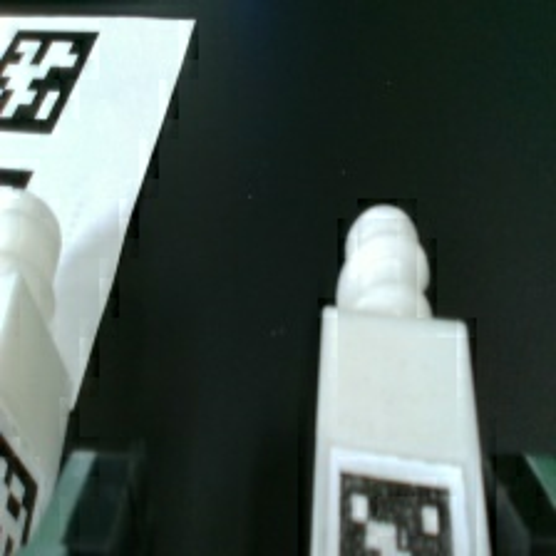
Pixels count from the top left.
What is the direct line distance between the point at pixel (398, 373) and the point at pixel (95, 137) (m)? Digits only.
=> 0.148
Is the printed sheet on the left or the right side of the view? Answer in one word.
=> Left
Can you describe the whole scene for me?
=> Two pale pieces with rounded, ridged ends and black-and-white square patterns reach up from the bottom of the view, one near the left edge and one right of the middle. Behind the left one is a white sheet printed with black square markers. The rest of the background is mostly dark and empty, with bits of green at the bottom.
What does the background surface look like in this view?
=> It is a plain, dark, nearly black surface.
